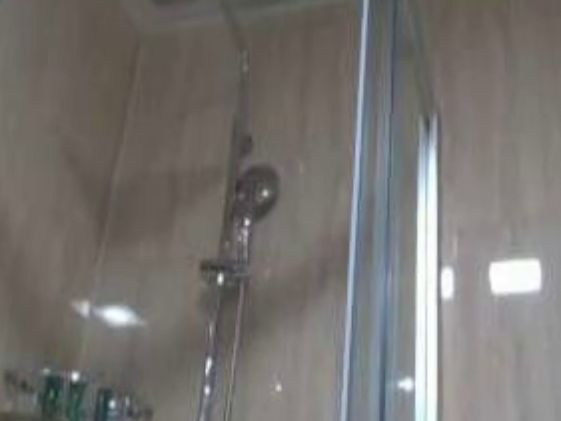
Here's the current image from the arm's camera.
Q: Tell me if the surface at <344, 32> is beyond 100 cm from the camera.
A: Yes
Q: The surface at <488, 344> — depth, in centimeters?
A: 125.2 cm
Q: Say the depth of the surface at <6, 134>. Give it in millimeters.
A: 1477 mm
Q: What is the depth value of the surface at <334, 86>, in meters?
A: 1.646 m
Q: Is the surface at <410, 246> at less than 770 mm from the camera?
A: No
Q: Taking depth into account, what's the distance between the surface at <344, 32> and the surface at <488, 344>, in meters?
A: 0.747 m
